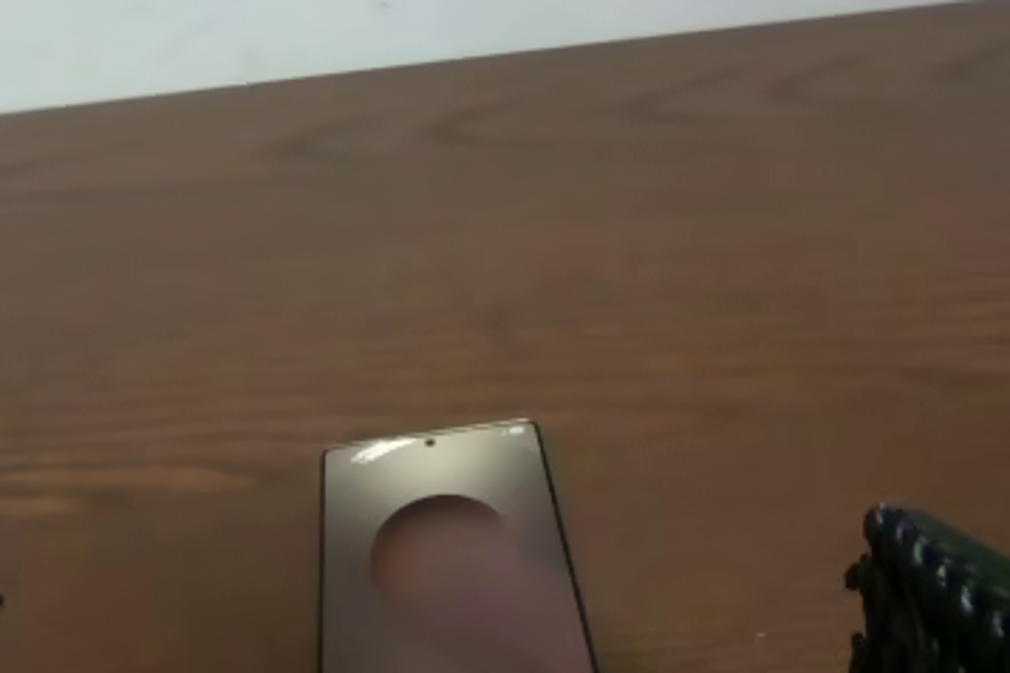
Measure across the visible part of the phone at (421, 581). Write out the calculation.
Real span ≈ 7.8 cm
Edge pixels: (321, 581), (575, 581)
Apparent span = 575 - 321 = 254 px
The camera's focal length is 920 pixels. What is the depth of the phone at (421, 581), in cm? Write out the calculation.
Depth = focal length · real span / apparent span = 920 · 7.8 / 254 = 28.3 cm
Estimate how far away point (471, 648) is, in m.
0.263
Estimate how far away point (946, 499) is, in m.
0.293
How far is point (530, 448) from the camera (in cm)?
31.9
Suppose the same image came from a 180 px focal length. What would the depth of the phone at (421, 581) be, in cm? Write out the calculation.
Depth = focal length · real span / apparent span = 180 · 7.8 / 254 = 5.5 cm
